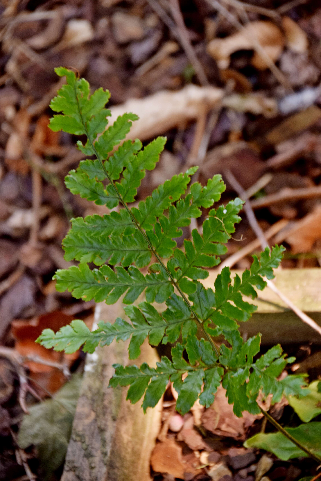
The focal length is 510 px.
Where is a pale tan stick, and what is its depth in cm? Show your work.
Location: (247, 208)
Edge pixels: (227, 169), (265, 246)
Size in pixels = √((265 - 227)² + (246 - 169)²) = 86 px
True size ≈ 6.6 cm
Depth = focal length · true size / size in pixels = 510 · 6.6 / 86 = 39.1 cm
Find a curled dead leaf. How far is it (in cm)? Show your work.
Location: (246, 43)
Edge pixels: (208, 52), (283, 36)
Size in pixels = √((283 - 208)² + (52 - 36)²) = 77 px
True size ≈ 7.1 cm
Depth = focal length · true size / size in pixels = 510 · 7.1 / 77 = 47.0 cm
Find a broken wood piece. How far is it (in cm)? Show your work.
Location: (166, 109)
Edge pixels: (109, 124), (223, 93)
Size in pixels = √((223 - 109)² + (124 - 93)²) = 118 px
True size ≈ 10.7 cm
Depth = focal length · true size / size in pixels = 510 · 10.7 / 118 = 46.2 cm
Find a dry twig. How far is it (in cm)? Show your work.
Location: (253, 245)
Edge pixels: (219, 269), (288, 220)
Size in pixels = √((288 - 219)² + (269 - 220)²) = 85 px
True size ≈ 6.1 cm
Depth = focal length · true size / size in pixels = 510 · 6.1 / 85 = 36.6 cm
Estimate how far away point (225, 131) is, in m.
0.452
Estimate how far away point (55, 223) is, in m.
0.444
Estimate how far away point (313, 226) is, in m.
0.363
